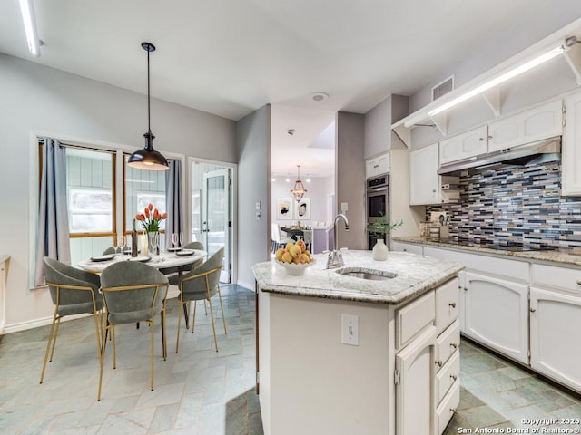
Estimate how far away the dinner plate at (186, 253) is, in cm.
270.1
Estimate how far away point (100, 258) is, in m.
2.330
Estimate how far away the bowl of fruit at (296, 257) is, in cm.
135.4
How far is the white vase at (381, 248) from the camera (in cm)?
180.3
